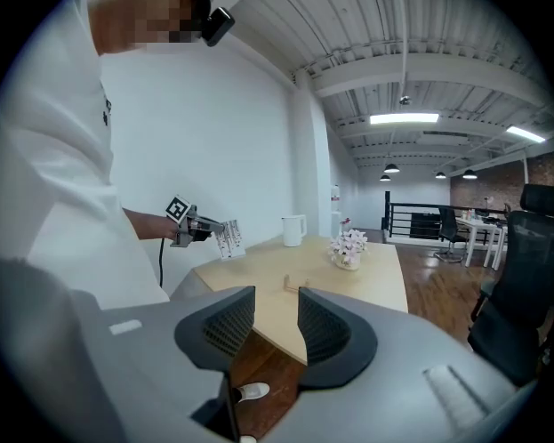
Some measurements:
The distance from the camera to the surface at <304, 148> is 1.475 m.
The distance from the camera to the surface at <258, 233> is 1.133 m.
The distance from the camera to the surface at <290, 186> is 1.473 m.
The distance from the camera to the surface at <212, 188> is 0.805 m.
